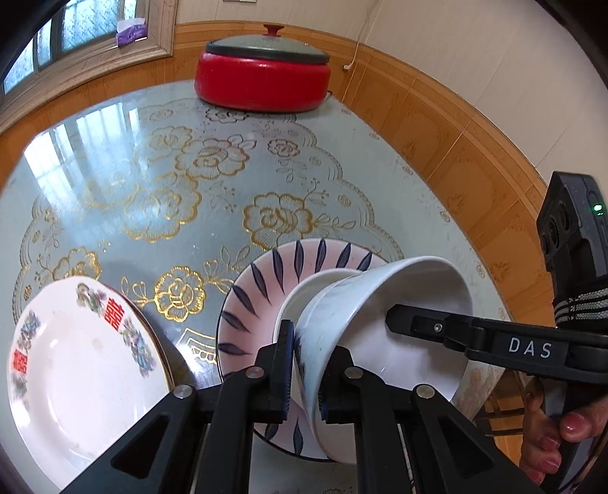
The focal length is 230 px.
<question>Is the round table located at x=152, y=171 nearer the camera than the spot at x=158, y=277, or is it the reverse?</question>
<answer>spot at x=158, y=277</answer>
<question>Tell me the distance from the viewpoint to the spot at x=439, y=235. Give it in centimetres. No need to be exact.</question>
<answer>35</answer>
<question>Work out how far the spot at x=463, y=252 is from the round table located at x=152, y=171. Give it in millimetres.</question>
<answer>520</answer>
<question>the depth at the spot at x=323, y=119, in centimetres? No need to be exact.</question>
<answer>45</answer>
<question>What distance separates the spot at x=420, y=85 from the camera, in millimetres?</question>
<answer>815</answer>
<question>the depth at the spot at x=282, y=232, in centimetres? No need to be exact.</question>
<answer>27</answer>
